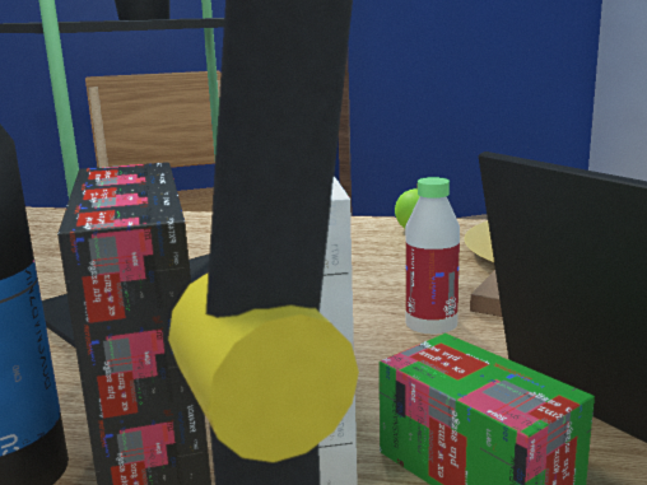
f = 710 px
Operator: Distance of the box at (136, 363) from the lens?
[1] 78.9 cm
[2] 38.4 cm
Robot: 2
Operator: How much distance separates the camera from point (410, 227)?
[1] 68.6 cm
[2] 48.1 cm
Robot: 1
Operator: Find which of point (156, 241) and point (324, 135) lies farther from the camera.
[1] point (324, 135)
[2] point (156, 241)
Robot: 2
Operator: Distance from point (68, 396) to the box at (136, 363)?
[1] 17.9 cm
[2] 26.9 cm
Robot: 2
